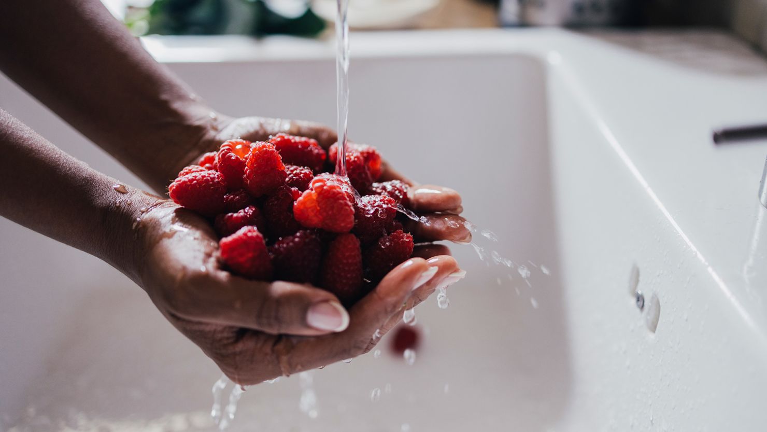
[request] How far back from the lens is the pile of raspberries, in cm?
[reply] approximately 40.2 cm
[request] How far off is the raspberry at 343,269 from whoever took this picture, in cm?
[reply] approximately 39.2 cm
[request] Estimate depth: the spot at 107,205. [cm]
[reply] approximately 41.8 cm
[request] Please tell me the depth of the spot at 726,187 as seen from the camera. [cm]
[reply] approximately 45.7 cm
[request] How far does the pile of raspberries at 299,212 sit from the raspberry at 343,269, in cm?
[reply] approximately 3.2 cm
